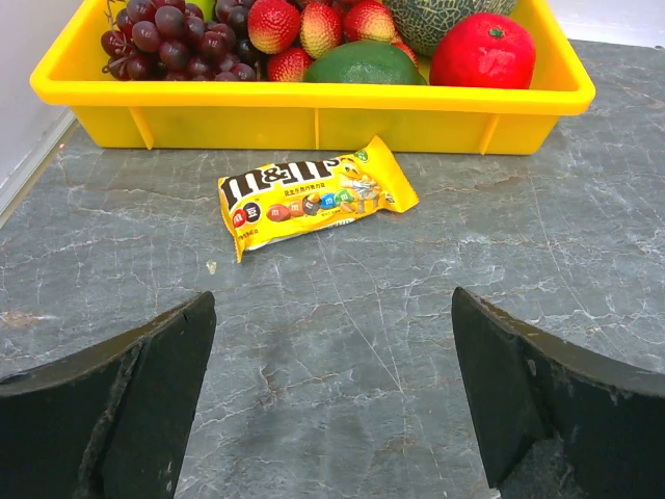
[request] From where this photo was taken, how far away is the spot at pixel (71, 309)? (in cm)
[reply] 23.9 cm
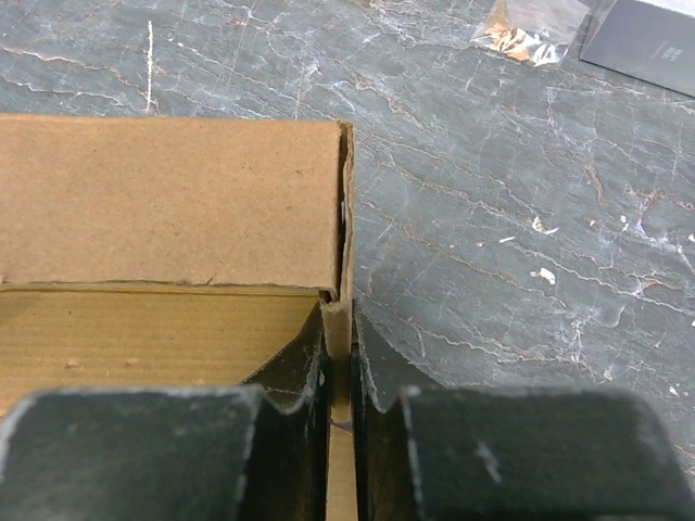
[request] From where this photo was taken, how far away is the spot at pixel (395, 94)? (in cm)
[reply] 22.6 cm
